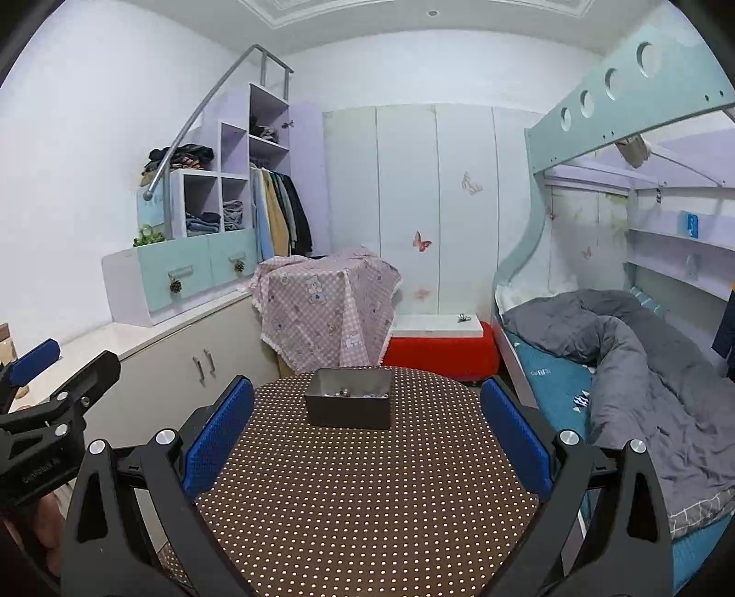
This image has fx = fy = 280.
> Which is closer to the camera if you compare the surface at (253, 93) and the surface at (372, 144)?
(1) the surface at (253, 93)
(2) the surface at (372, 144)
1
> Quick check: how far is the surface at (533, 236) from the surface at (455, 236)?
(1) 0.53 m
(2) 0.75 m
1
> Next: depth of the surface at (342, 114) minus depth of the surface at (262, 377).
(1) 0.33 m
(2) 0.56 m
1
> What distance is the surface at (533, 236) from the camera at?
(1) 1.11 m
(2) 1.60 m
2
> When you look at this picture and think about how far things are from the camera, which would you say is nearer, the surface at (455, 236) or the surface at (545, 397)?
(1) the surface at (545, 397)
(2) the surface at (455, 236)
1
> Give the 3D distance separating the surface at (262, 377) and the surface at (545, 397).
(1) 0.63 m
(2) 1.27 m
2
